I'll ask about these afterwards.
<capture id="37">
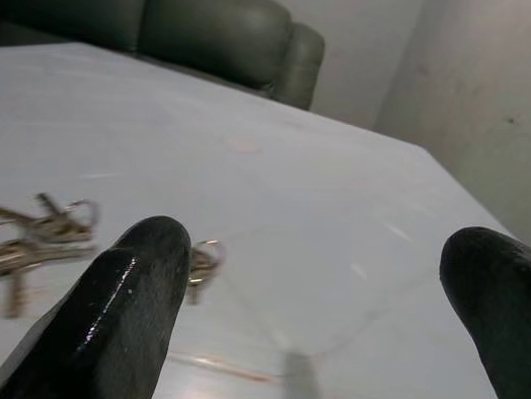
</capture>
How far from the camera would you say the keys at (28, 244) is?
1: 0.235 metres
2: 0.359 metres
1
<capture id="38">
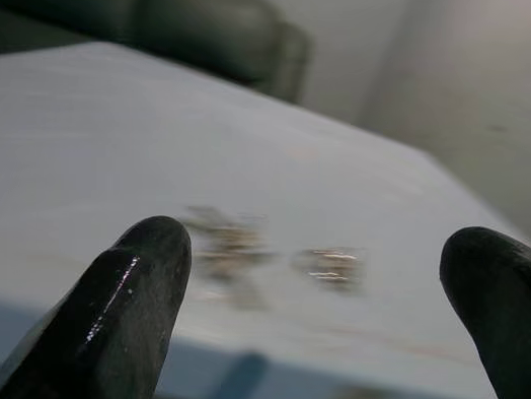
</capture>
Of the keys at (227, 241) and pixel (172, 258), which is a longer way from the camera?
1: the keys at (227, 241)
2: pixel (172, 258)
1
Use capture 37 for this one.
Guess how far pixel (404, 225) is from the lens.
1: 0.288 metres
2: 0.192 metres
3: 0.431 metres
3
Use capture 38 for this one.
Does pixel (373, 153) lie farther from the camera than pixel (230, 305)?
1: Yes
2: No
1
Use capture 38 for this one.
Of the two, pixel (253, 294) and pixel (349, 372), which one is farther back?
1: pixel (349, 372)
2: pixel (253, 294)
2
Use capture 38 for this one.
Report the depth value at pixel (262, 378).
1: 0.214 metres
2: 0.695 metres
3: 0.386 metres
1
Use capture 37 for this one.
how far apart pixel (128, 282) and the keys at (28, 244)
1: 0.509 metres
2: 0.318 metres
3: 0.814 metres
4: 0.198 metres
4
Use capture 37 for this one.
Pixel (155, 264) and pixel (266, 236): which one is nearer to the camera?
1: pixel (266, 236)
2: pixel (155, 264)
2
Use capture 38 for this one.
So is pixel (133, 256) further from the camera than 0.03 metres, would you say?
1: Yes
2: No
1
